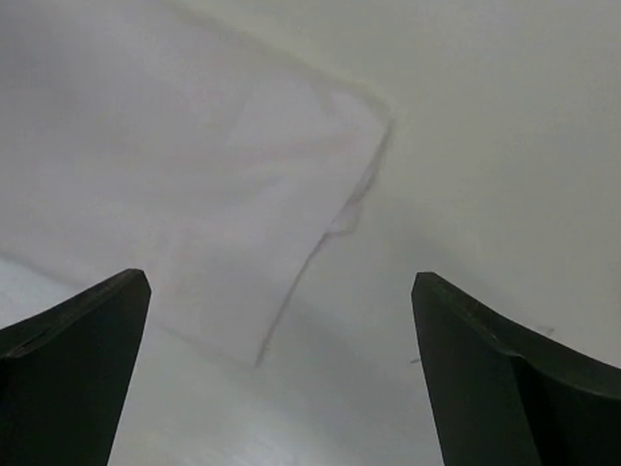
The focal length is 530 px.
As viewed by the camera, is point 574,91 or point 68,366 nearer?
point 68,366

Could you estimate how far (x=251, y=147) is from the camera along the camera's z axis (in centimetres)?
29.9

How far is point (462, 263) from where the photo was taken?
324 millimetres

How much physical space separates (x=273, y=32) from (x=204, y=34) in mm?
38

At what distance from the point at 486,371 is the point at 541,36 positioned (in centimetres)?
28.2

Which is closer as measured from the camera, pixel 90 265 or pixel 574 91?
pixel 90 265

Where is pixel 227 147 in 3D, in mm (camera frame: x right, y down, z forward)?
(-47, -49, 297)

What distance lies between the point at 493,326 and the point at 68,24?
27.4 centimetres

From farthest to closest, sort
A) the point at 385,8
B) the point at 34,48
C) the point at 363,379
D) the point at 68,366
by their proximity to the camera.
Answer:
1. the point at 363,379
2. the point at 385,8
3. the point at 34,48
4. the point at 68,366

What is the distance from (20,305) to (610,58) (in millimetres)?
381

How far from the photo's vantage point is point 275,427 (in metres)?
0.32

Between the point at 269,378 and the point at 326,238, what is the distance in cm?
9.2

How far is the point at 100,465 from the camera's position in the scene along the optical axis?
0.12 meters

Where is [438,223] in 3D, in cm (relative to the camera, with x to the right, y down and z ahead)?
(7.7, -0.6, 31.9)

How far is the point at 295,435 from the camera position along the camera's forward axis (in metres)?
0.33

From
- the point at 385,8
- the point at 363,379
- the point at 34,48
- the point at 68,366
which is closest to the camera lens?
the point at 68,366

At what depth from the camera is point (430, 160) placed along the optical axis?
1.029 ft

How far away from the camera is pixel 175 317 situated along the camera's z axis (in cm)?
30.7

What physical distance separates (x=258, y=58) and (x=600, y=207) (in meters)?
0.23

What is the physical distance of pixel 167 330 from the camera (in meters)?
0.31

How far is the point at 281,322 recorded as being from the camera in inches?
12.43

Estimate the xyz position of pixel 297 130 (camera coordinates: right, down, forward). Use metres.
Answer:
(-0.008, -0.059, 0.301)

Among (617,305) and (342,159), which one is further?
(617,305)
